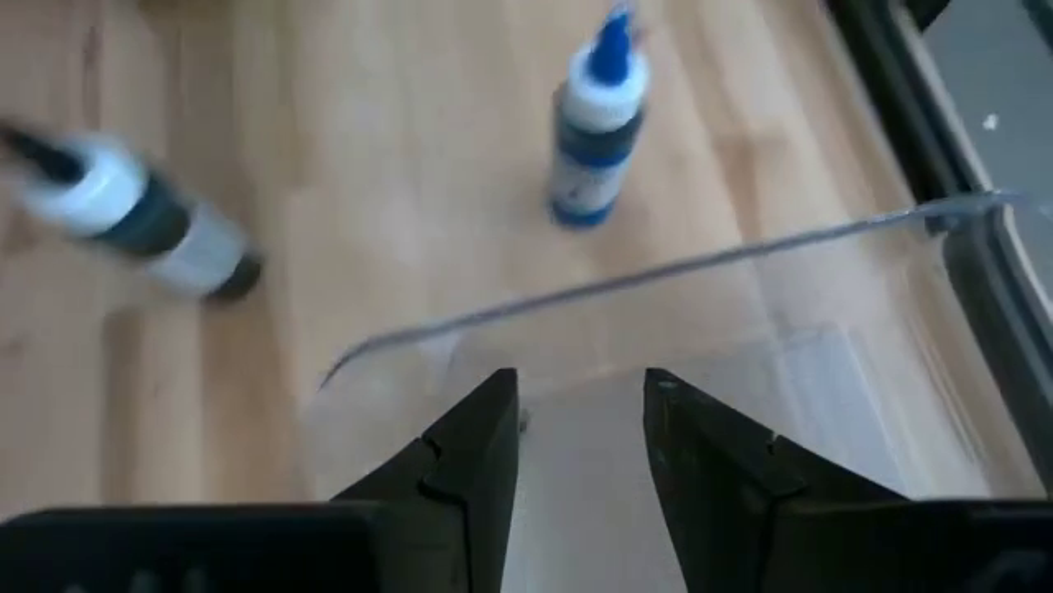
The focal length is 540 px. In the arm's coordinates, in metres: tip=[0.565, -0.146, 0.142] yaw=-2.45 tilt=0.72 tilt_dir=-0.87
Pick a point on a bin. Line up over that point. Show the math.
Bin: pixel (790, 346)
Where the gripper would land: (559, 448)
Error right in the image: about 0.110 m
Error up in the image: about 0.047 m
Image right, in the arm's axes = (cos(yaw), sin(yaw)) = (cos(-2.45), sin(-2.45)) = (-0.770, -0.638)
Image up, in the arm's axes = (-sin(yaw), cos(yaw)) = (0.638, -0.770)
Move = error right * image right + error up * image up = 0.110 * (-0.770, -0.638) + 0.047 * (0.638, -0.770) = (-0.055, -0.106) m
New position = tip + move = (0.565, -0.146) + (-0.055, -0.106) = (0.510, -0.252) m
Length of the move = sqrt((-0.055)^2 + (-0.106)^2) = 0.119 m
Lined up before the move (within 0.02 m)? 0.119 >= 0.02, so no
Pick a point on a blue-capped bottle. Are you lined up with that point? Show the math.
Blue-capped bottle: pixel (589, 117)
Where the gripper would land: (559, 448)
Error right in the image: about 0.008 m
Error up in the image: about 0.104 m
Image right, in the arm's axes = (cos(yaw), sin(yaw)) = (cos(-2.45), sin(-2.45)) = (-0.770, -0.638)
Image up, in the arm's axes = (-sin(yaw), cos(yaw)) = (0.638, -0.770)
Move = error right * image right + error up * image up = 0.008 * (-0.770, -0.638) + 0.104 * (0.638, -0.770) = (0.060, -0.085) m
New position = tip + move = (0.565, -0.146) + (0.060, -0.085) = (0.625, -0.231) m
Length of the move = sqrt(0.060^2 + (-0.085)^2) = 0.104 m
Lined up (within 0.02 m)? 0.104 >= 0.02, so no
